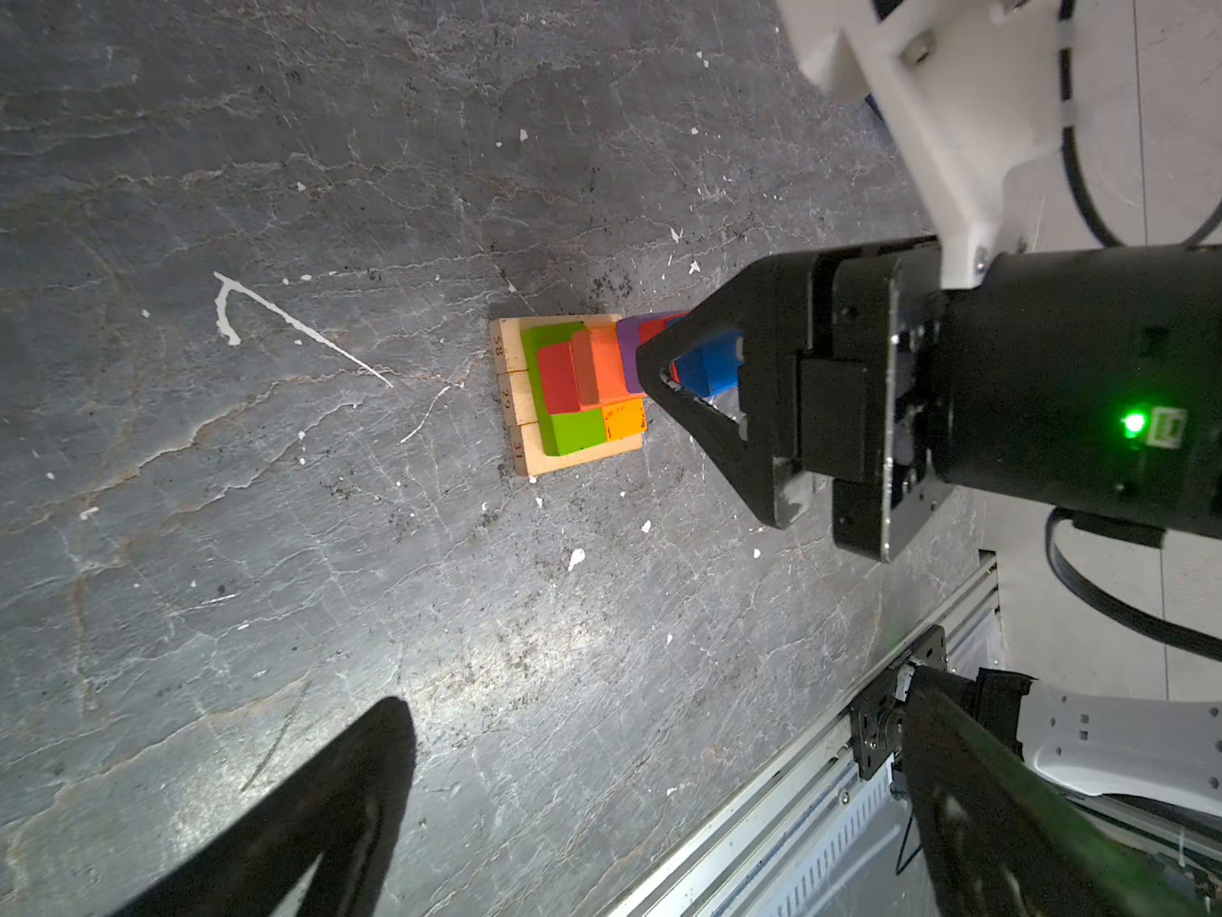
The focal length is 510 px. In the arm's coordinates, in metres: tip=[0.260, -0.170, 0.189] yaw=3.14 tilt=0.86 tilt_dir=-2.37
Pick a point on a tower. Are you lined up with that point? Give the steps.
Tower: pixel (578, 390)
Spot straight below the gripper: (401, 585)
Gap right in the picture ≈ 0.052 m
Gap up in the picture ≈ 0.080 m
Picture right, in the arm's axes = (cos(yaw), sin(yaw)) = (cos(3.14), sin(3.14)) = (-1.000, 0.002)
Picture up, in the arm's axes = (-sin(yaw), cos(yaw)) = (-0.002, -1.000)
Move = gap right × picture right + gap up × picture up = 0.052 × (-1.000, 0.002) + 0.080 × (-0.002, -1.000) = (-0.052, -0.080) m
Goal = tip + move = (0.260, -0.170) + (-0.052, -0.080) = (0.208, -0.250) m
Length of the move = √((-0.052)² + (-0.080)²) = 0.095 m
Lined up (within 0.02 m)? 0.095 ≥ 0.02, so no
